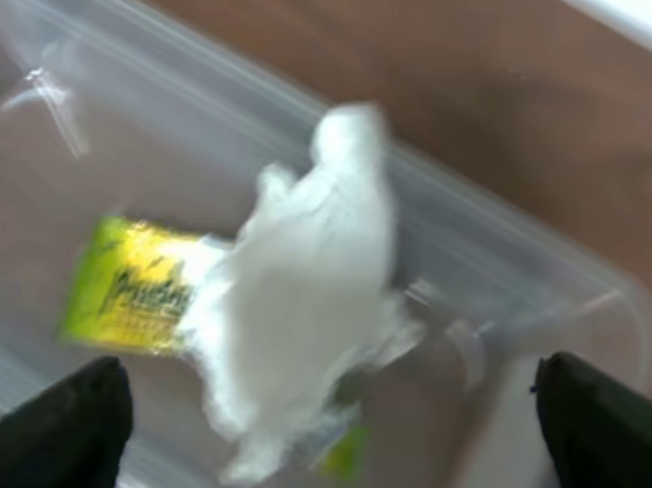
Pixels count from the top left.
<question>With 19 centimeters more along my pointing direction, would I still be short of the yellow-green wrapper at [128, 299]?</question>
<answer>Nope</answer>
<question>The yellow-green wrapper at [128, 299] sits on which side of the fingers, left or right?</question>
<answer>Left</answer>
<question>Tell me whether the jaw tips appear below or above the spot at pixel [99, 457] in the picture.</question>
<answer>Above</answer>
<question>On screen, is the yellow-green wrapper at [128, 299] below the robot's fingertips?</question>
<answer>Nope</answer>
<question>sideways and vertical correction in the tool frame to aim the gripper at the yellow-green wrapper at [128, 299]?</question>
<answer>9.6 centimeters to the left / 8.2 centimeters down</answer>
